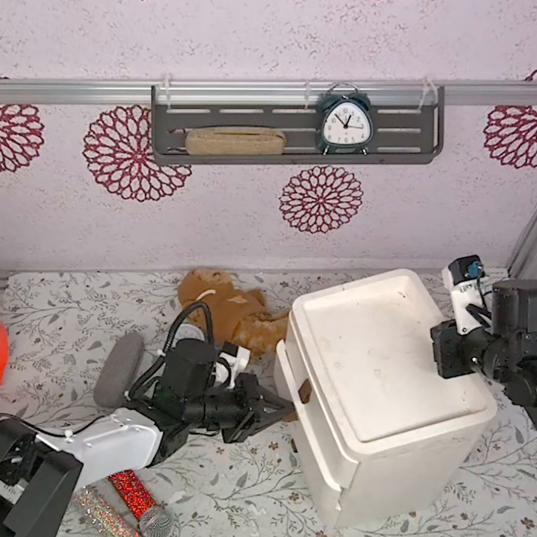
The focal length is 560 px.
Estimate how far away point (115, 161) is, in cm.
107.1
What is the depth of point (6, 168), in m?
1.076
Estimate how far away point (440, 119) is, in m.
0.931
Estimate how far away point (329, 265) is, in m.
1.281
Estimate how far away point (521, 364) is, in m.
0.580
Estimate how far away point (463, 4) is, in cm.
85.8
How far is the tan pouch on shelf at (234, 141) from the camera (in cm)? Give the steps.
Opposite edges: (183, 141), (286, 141)
Physical span ≈ 16.6 cm
Apparent span = 286 - 183 = 103 px
Distance = focal length * physical span / apparent span = 560 * 16.6 / 103 = 90.3 cm
